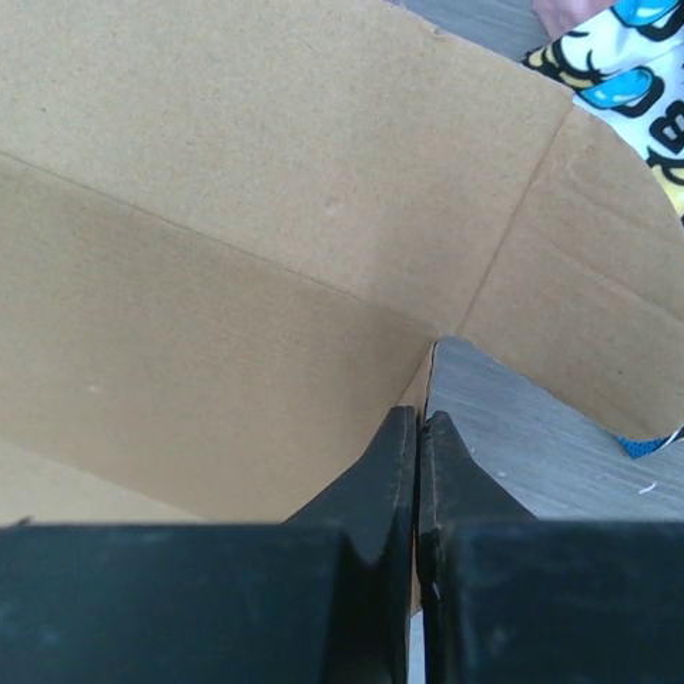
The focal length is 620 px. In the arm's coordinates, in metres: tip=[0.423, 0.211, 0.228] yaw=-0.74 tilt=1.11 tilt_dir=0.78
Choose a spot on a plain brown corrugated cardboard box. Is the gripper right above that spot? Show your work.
Plain brown corrugated cardboard box: pixel (185, 203)
Spot straight below the gripper: (387, 467)
Error right in the picture ≈ -0.056 m
Error up in the picture ≈ 0.051 m
Picture right, in the arm's axes = (cos(yaw), sin(yaw)) = (cos(-0.74), sin(-0.74)) = (0.738, -0.674)
Picture up, in the arm's axes = (-sin(yaw), cos(yaw)) = (0.674, 0.738)
Move = error right × picture right + error up × picture up = -0.056 × (0.738, -0.674) + 0.051 × (0.674, 0.738) = (-0.007, 0.075) m
New position = tip + move = (0.423, 0.211) + (-0.007, 0.075) = (0.416, 0.286) m
Length of the move = √((-0.007)² + 0.075²) = 0.075 m
Lined up (within 0.02 m)? 0.075 ≥ 0.02, so no
